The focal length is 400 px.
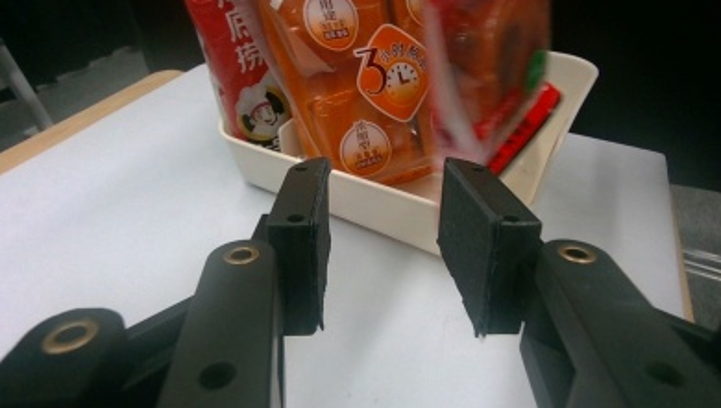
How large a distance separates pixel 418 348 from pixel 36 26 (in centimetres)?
236.5

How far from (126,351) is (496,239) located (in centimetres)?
6.7

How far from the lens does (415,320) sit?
9.04 inches

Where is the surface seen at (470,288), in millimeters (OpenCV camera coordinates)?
(25, 19, 91)

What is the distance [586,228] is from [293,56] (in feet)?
0.750

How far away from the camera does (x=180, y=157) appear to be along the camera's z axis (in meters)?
0.356

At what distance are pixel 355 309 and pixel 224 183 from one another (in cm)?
16.2

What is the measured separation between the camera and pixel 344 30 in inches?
9.37

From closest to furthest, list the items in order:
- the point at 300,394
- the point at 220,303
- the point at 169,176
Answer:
1. the point at 220,303
2. the point at 300,394
3. the point at 169,176

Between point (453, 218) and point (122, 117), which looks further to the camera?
point (122, 117)

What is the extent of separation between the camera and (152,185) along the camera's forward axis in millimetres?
328

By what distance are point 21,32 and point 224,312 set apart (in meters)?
2.387

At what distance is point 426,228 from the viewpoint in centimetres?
23.9

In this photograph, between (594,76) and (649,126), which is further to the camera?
(649,126)

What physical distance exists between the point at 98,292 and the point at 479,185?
9.96 inches

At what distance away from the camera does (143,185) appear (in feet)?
1.075

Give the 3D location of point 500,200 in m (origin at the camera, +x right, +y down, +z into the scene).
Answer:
(0.030, -0.001, 0.086)

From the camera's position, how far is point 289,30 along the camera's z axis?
227mm

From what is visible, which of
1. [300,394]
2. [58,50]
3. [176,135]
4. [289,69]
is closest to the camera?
[300,394]

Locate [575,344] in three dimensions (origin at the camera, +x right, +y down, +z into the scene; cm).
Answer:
(3.3, 2.1, 6.0)

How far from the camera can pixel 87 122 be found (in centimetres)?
44.1

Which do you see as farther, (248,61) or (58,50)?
(58,50)

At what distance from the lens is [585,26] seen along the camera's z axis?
0.679m
